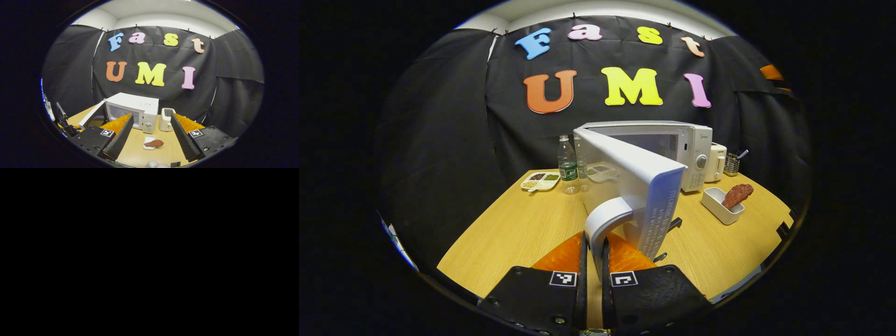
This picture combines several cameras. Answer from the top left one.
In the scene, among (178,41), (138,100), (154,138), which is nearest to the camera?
(154,138)

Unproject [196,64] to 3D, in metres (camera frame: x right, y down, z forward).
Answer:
(0.581, -0.307, 0.788)

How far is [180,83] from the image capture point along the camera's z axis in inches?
33.82

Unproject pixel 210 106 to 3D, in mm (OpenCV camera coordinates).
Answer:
(858, 331, 755)

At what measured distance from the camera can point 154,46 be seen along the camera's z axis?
85.1 cm

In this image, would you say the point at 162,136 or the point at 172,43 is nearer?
the point at 162,136

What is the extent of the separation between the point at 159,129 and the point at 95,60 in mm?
1369

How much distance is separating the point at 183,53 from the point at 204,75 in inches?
16.75

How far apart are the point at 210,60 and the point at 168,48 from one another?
2.048 ft

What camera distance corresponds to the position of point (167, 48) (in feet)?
2.72

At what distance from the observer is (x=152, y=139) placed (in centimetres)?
40.8

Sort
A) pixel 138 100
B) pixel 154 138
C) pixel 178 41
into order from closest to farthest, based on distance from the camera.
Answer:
1. pixel 154 138
2. pixel 138 100
3. pixel 178 41

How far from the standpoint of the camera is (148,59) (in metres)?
0.89

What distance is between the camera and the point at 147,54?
875 millimetres

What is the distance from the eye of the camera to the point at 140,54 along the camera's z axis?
34.42 inches

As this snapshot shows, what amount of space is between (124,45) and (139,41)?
0.23 m

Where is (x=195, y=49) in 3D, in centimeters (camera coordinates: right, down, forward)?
(60.6, -54.9, 75.5)

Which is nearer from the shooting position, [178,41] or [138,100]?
[138,100]

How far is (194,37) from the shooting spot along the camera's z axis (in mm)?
721

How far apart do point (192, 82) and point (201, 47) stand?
611 millimetres

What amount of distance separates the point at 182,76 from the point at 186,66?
0.15 metres

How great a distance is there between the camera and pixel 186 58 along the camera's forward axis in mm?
811
